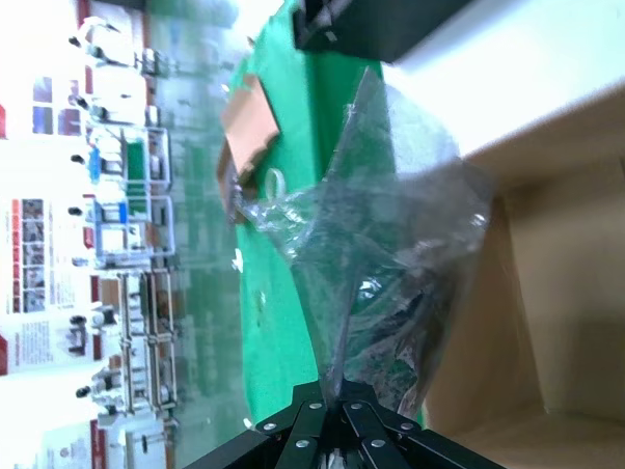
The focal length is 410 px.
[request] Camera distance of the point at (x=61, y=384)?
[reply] Maybe 6217 mm.
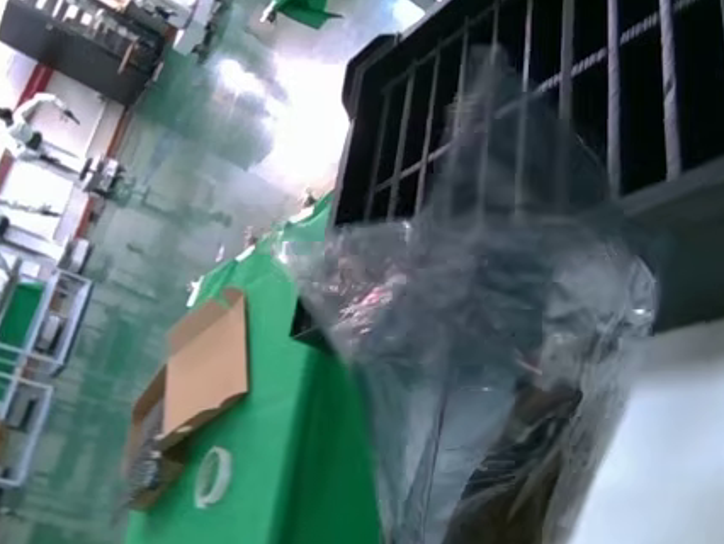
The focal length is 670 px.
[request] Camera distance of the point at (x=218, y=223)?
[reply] Maybe 4277 mm.
